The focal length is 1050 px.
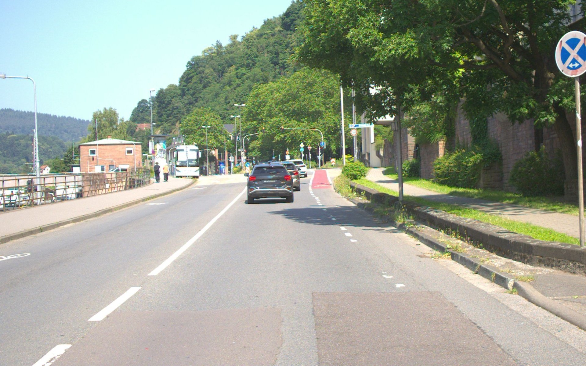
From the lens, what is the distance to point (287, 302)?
11.3m

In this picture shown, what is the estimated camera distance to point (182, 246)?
20.2 m

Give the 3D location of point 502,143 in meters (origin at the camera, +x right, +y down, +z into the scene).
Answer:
(7.94, -1.33, 39.28)

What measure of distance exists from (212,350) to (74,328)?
1.85m

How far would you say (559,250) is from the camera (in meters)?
13.4

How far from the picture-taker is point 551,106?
2680 cm

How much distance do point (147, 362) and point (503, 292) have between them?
5.74 metres

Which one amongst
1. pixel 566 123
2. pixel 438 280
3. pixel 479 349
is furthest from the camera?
pixel 566 123

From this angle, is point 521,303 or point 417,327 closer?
point 417,327

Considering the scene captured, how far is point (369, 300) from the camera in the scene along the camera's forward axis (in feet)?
38.0

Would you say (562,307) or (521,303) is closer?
(562,307)

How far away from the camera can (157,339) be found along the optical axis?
921cm

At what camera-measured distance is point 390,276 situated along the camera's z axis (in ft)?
47.4

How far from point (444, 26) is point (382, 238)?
570 centimetres

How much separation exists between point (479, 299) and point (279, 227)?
45.4 ft

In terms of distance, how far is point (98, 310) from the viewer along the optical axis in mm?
11016

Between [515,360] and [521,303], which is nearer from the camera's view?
[515,360]

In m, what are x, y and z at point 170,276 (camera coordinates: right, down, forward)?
(-1.68, 1.35, 14.57)

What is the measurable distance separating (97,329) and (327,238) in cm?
1183

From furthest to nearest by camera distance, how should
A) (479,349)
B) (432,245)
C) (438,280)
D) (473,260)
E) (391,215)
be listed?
(391,215)
(432,245)
(473,260)
(438,280)
(479,349)

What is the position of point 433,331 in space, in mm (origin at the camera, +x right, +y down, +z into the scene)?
(1294, 1375, 9507)

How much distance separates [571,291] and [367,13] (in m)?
12.1

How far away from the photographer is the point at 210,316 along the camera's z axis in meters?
10.5
